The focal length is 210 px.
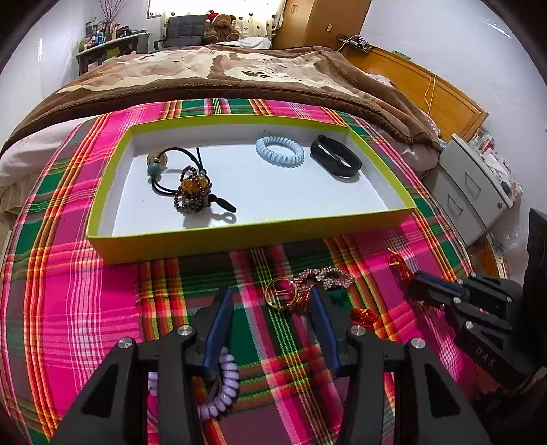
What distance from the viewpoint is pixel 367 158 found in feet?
0.76

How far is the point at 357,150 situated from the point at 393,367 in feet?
0.83

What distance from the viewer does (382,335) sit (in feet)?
0.42

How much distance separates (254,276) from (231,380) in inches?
2.74

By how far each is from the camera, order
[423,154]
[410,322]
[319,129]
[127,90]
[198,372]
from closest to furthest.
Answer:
1. [198,372]
2. [410,322]
3. [319,129]
4. [127,90]
5. [423,154]

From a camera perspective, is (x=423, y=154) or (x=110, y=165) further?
(x=423, y=154)

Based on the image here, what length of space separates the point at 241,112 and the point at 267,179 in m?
0.16

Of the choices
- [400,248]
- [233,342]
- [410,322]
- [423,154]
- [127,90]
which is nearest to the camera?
[233,342]

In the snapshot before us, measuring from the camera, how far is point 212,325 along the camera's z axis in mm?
83

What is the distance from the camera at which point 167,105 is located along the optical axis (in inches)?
10.13

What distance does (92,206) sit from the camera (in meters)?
0.10

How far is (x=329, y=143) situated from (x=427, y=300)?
21.0 centimetres

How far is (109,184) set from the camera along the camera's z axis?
0.426ft

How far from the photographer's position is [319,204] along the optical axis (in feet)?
0.62

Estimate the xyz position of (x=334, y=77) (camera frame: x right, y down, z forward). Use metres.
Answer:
(0.406, -0.996, 1.006)

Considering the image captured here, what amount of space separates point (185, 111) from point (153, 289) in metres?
0.26

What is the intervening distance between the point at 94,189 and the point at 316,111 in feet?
1.20

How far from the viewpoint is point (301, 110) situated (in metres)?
0.32

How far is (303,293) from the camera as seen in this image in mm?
138

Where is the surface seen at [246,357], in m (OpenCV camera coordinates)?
(-0.014, 0.071, 0.108)

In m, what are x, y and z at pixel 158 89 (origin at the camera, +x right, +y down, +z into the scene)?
(-0.248, -0.324, 0.334)

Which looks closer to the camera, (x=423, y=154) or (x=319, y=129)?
(x=319, y=129)

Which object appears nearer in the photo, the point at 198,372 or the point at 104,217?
the point at 198,372
